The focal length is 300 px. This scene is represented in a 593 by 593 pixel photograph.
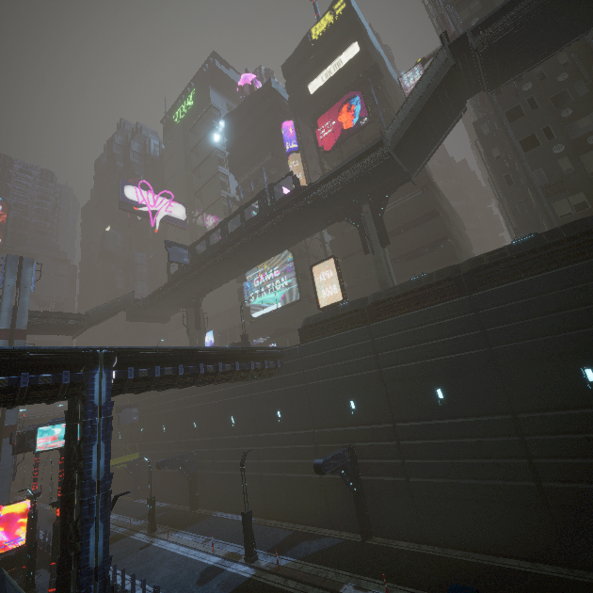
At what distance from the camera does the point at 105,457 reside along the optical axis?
42.9 feet

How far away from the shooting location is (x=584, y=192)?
20945mm

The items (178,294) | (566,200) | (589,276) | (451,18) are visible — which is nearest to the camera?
(589,276)

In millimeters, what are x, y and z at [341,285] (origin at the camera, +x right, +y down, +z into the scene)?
(3390, -836, 22868)

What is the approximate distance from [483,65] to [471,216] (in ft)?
190

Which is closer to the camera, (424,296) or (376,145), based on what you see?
(424,296)

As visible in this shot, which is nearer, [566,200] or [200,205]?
[566,200]

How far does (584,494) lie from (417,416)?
6.93 m

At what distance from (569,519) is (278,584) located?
43.9ft

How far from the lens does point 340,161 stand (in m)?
37.5

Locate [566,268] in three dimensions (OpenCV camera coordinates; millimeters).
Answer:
(12120, -1257, 13574)

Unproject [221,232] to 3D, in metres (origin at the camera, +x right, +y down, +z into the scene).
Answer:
(-8.00, -6.91, 32.14)

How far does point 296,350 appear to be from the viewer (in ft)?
75.2

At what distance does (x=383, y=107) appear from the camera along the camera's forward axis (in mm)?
34576

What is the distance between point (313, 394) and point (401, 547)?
943 centimetres

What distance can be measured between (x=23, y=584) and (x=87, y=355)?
18433mm

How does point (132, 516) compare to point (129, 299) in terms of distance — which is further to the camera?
point (129, 299)

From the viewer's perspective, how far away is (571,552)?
12538 mm

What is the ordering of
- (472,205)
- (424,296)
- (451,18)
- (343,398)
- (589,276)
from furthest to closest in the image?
(472,205), (451,18), (343,398), (424,296), (589,276)

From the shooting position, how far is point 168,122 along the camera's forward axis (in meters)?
79.3

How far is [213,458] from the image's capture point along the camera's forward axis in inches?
1088

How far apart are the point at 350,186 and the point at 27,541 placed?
34.0 metres

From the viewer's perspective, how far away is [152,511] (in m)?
24.5
